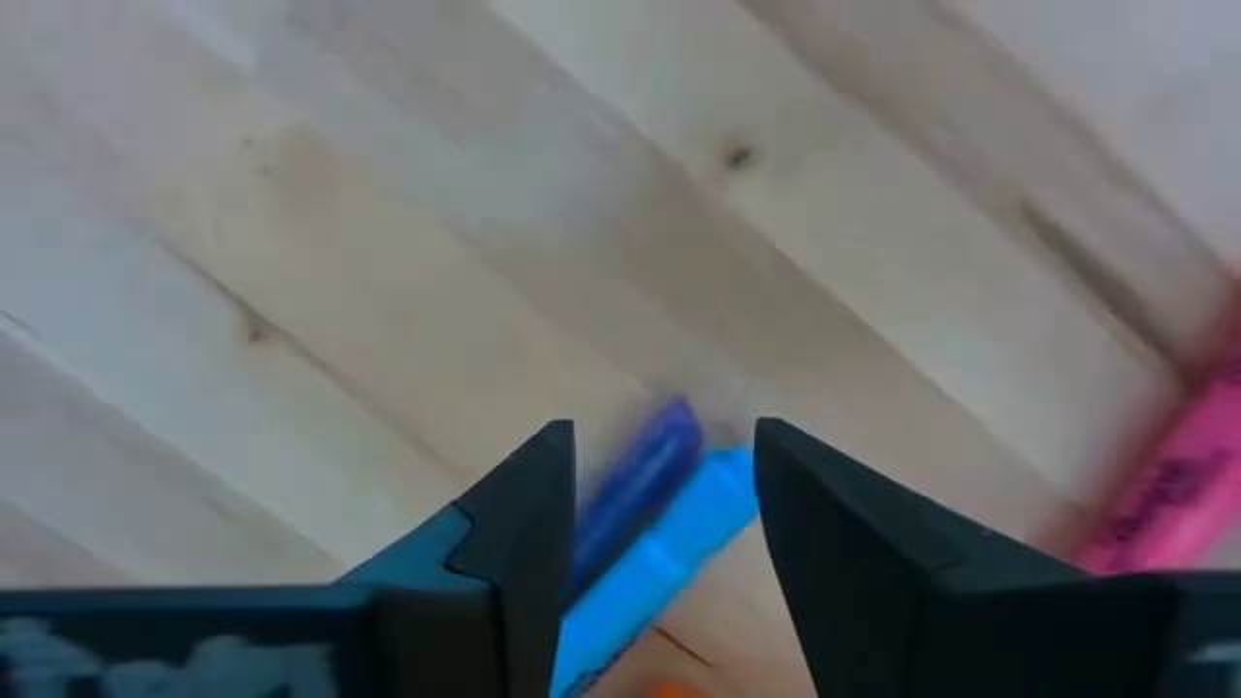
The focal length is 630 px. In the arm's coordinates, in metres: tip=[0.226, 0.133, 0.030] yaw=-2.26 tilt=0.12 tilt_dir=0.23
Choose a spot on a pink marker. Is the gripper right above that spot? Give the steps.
Pink marker: at (1174, 483)
Going straight down, the gripper lands at: (679, 368)
Offset right in the picture ~ 0.119 m
Offset up in the picture ~ -0.026 m
Picture right, in the arm's axes = (cos(yaw), sin(yaw)) = (cos(-2.26), sin(-2.26)) = (-0.636, -0.772)
Picture up, in the arm's axes = (-sin(yaw), cos(yaw)) = (0.772, -0.636)
Move = offset right * picture right + offset up * picture up = 0.119 * (-0.636, -0.772) + (-0.026) * (0.772, -0.636) = (-0.096, -0.075) m
Target = tip + move = (0.226, 0.133) + (-0.096, -0.075) = (0.130, 0.058) m
Distance to move = sqrt((-0.096)**2 + (-0.075)**2) = 0.122 m
Lined up (within 0.02 m)? 0.122 >= 0.02, so no
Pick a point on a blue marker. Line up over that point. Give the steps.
Blue marker: at (660, 553)
Going straight down, the gripper lands at: (679, 368)
Offset right in the picture ~ -0.003 m
Offset up in the picture ~ -0.047 m
Picture right, in the arm's axes = (cos(yaw), sin(yaw)) = (cos(-2.26), sin(-2.26)) = (-0.636, -0.772)
Picture up, in the arm's axes = (-sin(yaw), cos(yaw)) = (0.772, -0.636)
Move = offset right * picture right + offset up * picture up = -0.003 * (-0.636, -0.772) + (-0.047) * (0.772, -0.636) = (-0.034, 0.032) m
Target = tip + move = (0.226, 0.133) + (-0.034, 0.032) = (0.192, 0.165) m
Distance to move = sqrt((-0.034)**2 + 0.032**2) = 0.047 m
Lined up before moving (within 0.02 m)? 0.047 >= 0.02, so no
